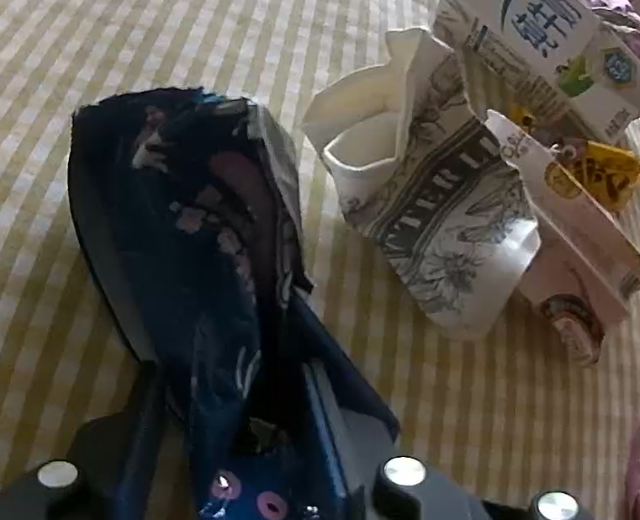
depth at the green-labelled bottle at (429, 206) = Not found
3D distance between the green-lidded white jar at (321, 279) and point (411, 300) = No green-lidded white jar in view
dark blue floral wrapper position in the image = (204, 256)
